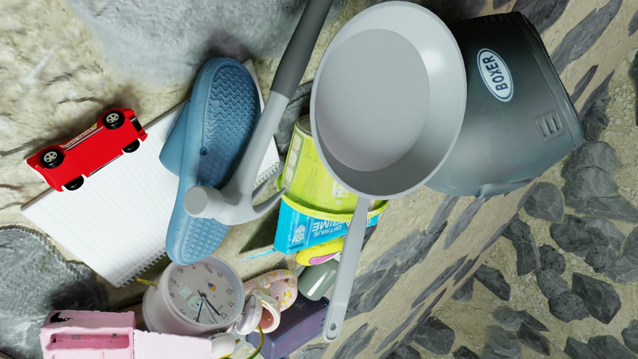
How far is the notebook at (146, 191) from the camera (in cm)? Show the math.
Opposite edges: (94, 271), (274, 138)
Physical size across the line of sight ≈ 24.0 cm
Size in the image = √((274 − 94)² + (271 − 138)²) = 224 px
Focal length ≈ 460 px
Distance from the camera = focal length × physical size ÷ size in the image = 460 × 24.0 ÷ 224 = 49.3 cm
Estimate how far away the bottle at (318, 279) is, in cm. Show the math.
Opposite edges: (334, 258), (304, 295)
Physical size across the line of sight ≈ 9.5 cm
Size in the image = √((334 − 304)² + (295 − 258)²) = 48 px
Distance from the camera = focal length × physical size ÷ size in the image = 460 × 9.5 ÷ 48 = 91.0 cm
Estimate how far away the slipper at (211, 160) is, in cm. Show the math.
Opposite edges: (232, 58), (174, 261)
Physical size across the line of sight ≈ 21.0 cm
Size in the image = √((232 − 174)² + (261 − 58)²) = 211 px
Distance from the camera = focal length × physical size ÷ size in the image = 460 × 21.0 ÷ 211 = 45.8 cm
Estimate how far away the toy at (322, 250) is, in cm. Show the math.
Opposite edges: (296, 261), (343, 244)
Physical size across the line of sight ≈ 9.1 cm
Size in the image = √((343 − 296)² + (261 − 244)²) = 50 px
Distance from the camera = focal length × physical size ÷ size in the image = 460 × 9.1 ÷ 50 = 83.7 cm
